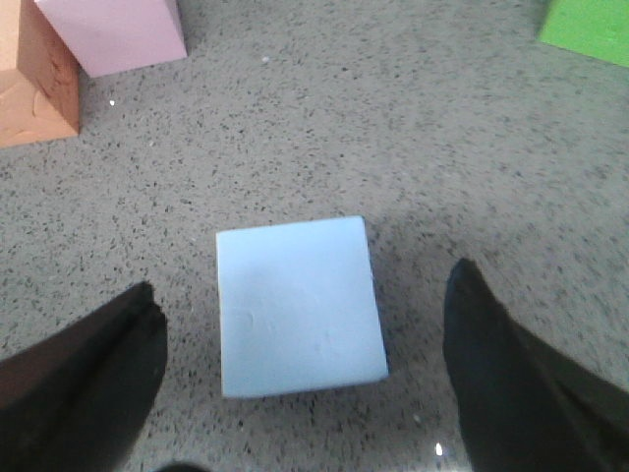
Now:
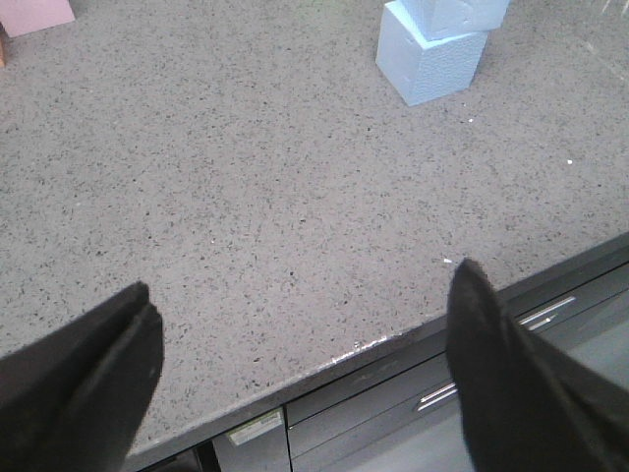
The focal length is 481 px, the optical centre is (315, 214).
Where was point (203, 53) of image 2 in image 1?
[376, 159]
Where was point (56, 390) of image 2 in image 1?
on the gripper
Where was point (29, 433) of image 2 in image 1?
on the gripper
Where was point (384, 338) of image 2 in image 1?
out of view
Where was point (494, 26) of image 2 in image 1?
out of view
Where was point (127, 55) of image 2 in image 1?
[257, 142]
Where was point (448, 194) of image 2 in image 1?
out of view
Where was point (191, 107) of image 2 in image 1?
hidden
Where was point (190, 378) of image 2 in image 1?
out of view
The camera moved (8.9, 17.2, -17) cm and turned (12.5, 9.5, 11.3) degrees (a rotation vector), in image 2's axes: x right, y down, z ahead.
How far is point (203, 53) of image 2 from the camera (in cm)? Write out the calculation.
Match in image 1: (376, 159)
Lens distortion: small
Corrected for the turn = (376, 159) rotated by (-12.5, -9.5, -11.3) degrees = (295, 261)
Disparity in y = 261 - 53 = 208 px
Pixels from centre = 261 - 214 = 47 px
Depth = (focal length * move down - pixels from centre * move ahead) / disparity = (481 * 17.2 - 47 * (-17)) / 208 = (8273.2 - (-799)) / 208 = 9072.2 / 208 = 43.6 cm
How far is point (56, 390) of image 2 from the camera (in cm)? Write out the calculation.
Match in image 1: it moves with the camera, so can't triangulate
Estimated depth ≈ 7.0 cm
